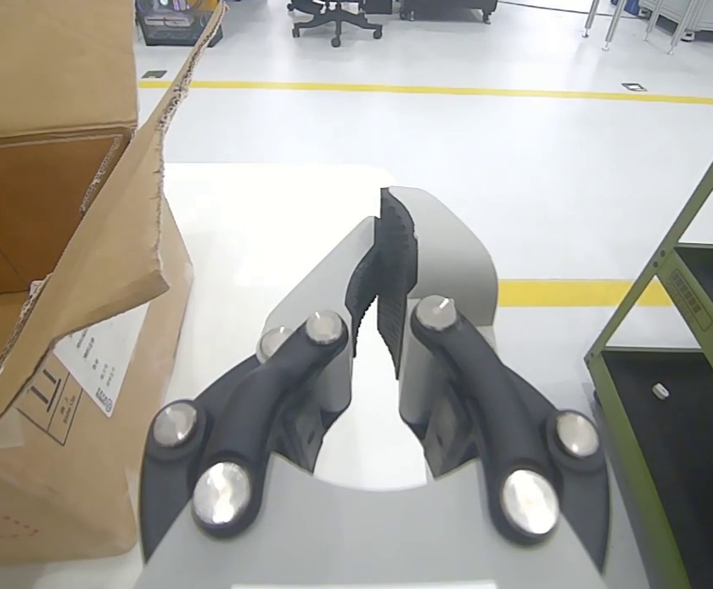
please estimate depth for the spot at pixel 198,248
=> 17.4 inches
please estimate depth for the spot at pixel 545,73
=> 89.4 inches
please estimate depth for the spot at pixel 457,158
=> 65.2 inches
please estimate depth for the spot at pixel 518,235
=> 53.1 inches
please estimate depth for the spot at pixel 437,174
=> 62.5 inches
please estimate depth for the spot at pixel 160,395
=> 13.1 inches
